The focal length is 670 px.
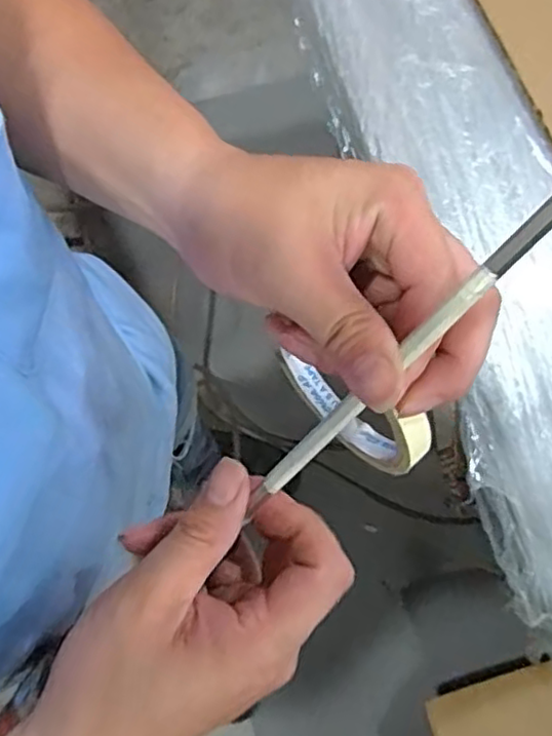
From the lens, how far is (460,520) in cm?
127.5

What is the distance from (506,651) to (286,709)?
42.1cm

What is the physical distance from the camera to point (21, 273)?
0.904 ft

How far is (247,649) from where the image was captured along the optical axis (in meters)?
0.249

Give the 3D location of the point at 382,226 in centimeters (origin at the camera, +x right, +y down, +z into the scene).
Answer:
(3.8, -5.0, 23.1)

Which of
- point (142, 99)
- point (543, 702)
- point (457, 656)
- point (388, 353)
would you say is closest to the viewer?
point (388, 353)

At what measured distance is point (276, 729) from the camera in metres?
1.280

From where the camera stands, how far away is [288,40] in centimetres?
143.1

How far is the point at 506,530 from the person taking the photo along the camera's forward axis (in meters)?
0.578

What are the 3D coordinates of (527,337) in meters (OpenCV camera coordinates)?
(0.238, -0.029, 0.610)

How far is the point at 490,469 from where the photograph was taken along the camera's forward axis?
58.5 centimetres

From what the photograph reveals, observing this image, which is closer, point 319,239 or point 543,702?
point 319,239

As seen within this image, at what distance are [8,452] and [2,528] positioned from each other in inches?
1.24

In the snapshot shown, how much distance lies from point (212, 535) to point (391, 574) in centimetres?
113.7

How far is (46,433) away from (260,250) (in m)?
0.145

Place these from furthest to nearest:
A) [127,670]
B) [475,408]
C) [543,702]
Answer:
[543,702], [475,408], [127,670]

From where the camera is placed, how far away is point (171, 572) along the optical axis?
25.8cm

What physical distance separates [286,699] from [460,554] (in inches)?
16.56

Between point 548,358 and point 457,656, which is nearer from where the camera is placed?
point 548,358

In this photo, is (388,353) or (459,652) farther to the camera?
(459,652)

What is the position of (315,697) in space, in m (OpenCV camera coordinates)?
(0.078, 0.612, 1.286)

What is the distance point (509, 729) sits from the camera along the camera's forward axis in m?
1.064

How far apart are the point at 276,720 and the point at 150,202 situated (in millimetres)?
1234
